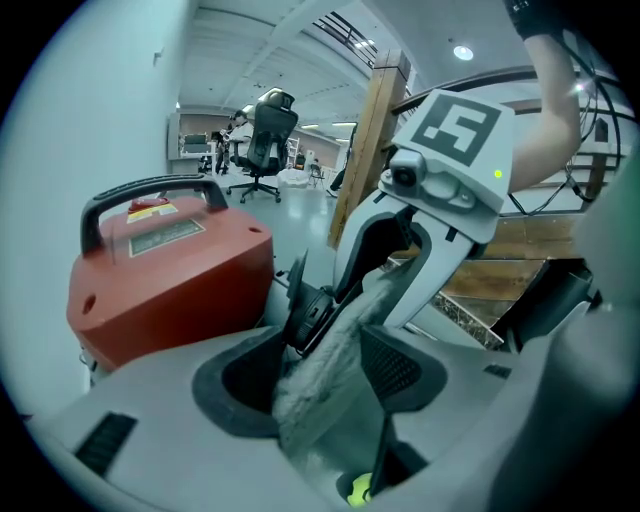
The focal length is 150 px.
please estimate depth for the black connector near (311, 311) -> 12.0 cm
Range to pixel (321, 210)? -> 180.2 cm
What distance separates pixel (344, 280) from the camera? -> 14.0 cm
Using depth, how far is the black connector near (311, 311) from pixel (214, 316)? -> 7.2 cm
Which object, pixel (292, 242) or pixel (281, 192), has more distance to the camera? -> pixel (281, 192)
